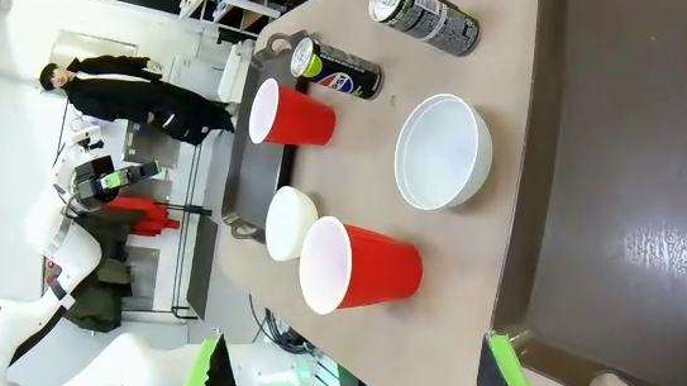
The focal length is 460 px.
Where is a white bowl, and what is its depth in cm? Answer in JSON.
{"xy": [442, 160], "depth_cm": 47.3}
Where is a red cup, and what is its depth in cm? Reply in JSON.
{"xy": [285, 117], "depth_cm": 61.3}
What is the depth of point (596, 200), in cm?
32.4
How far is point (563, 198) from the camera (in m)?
0.351
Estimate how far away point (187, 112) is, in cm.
309.2
